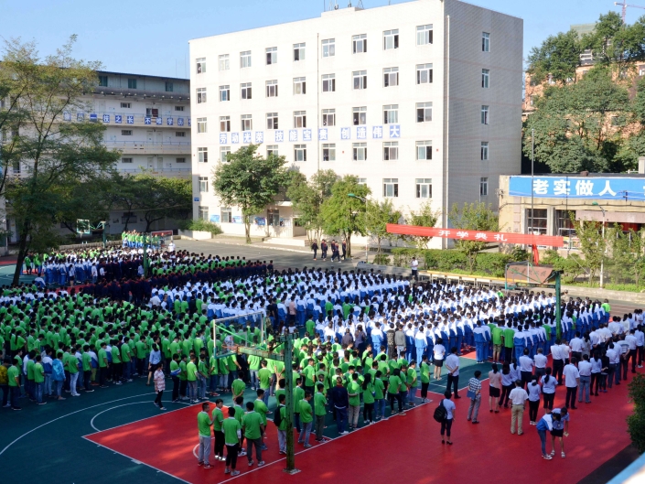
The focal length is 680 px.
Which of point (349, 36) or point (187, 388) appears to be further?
point (349, 36)

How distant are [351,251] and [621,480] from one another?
39.4 meters

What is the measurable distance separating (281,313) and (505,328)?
7025mm

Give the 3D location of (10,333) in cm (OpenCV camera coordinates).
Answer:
(-810, 238, 1757)

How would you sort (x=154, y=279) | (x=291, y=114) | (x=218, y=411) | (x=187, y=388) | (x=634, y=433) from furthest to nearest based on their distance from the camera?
(x=291, y=114)
(x=154, y=279)
(x=187, y=388)
(x=218, y=411)
(x=634, y=433)

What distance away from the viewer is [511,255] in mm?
30945

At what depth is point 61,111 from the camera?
28.5 meters

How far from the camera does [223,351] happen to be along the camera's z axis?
582 inches

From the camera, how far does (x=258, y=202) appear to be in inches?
1715

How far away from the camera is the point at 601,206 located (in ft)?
108

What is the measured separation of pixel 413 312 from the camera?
64.4 feet

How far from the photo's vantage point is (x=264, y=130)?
151 ft

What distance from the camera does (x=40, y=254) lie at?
29656 mm

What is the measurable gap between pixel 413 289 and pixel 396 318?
18.4ft

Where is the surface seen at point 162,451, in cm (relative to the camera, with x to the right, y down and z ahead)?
(-296, 387, 1255)

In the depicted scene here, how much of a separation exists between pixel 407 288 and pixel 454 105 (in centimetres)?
1756

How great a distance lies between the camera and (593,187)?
33036mm

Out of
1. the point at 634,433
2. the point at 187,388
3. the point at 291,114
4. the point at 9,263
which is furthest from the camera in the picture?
the point at 291,114

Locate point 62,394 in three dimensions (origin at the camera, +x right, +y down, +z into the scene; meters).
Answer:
(-6.07, 3.57, 15.81)

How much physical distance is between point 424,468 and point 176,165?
47.5 metres

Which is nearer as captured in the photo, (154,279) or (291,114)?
(154,279)

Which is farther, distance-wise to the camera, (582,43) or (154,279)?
(582,43)

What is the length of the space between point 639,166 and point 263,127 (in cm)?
2326
